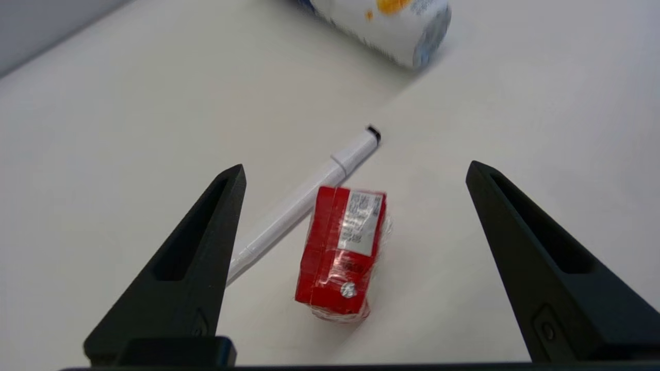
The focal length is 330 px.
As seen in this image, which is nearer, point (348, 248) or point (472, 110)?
point (348, 248)

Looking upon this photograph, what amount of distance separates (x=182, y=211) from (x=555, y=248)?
221mm

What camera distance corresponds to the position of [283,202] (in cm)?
21.2

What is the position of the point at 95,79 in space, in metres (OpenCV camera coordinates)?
(-0.214, -0.099, 0.294)

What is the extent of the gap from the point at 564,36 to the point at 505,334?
0.229 m

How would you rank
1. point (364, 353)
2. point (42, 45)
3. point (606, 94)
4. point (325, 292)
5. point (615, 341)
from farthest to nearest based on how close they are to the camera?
point (42, 45), point (606, 94), point (364, 353), point (325, 292), point (615, 341)

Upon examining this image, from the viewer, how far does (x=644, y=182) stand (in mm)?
204

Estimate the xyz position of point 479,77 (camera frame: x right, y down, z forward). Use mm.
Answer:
(109, -85, 250)

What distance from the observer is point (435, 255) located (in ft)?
0.662

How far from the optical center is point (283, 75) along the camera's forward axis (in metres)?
0.272

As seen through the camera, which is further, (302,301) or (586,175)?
(586,175)

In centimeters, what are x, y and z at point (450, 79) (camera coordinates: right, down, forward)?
(8.8, -8.4, 25.2)

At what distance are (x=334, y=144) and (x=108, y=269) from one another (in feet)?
0.579

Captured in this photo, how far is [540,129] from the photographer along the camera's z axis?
0.745 ft

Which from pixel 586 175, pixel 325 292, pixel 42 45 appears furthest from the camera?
pixel 42 45

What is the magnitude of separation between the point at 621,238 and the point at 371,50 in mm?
214

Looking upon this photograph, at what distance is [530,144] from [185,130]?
254 millimetres

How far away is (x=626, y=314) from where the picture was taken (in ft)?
0.215

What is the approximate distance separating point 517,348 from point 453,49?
0.704 ft

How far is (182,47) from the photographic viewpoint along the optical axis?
0.979 feet

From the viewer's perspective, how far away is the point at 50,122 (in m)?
0.280

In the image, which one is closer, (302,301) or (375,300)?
(302,301)

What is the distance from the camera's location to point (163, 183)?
244 millimetres
